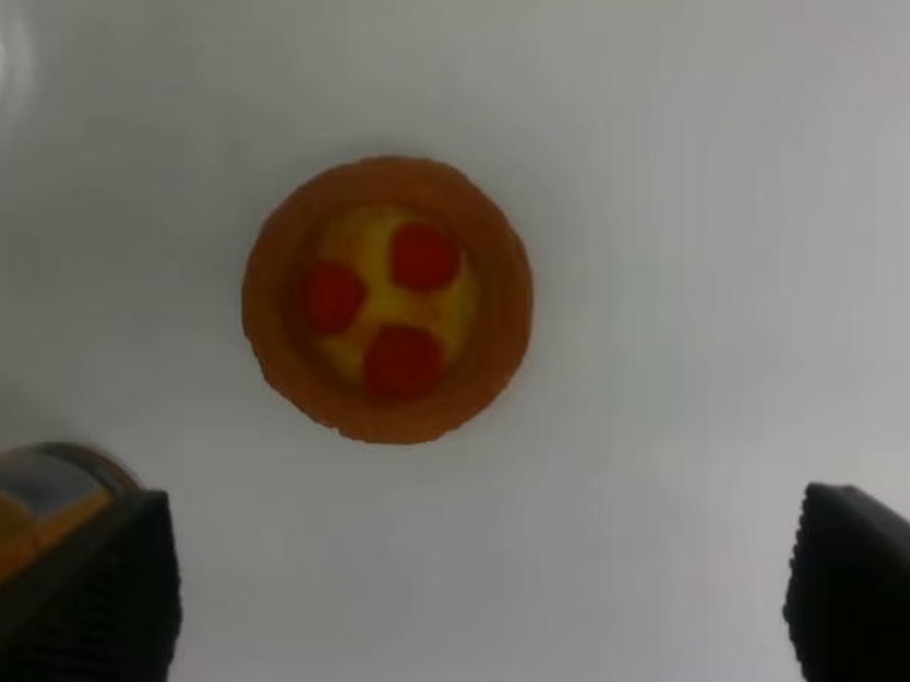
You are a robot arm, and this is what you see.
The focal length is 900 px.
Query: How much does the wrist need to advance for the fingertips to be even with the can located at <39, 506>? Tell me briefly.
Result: Still 0.089 m.
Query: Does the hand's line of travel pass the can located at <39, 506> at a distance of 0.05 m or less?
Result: No.
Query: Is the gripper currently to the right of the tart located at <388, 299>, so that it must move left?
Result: Yes.
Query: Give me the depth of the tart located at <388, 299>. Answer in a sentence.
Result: I'd say 0.225 m.
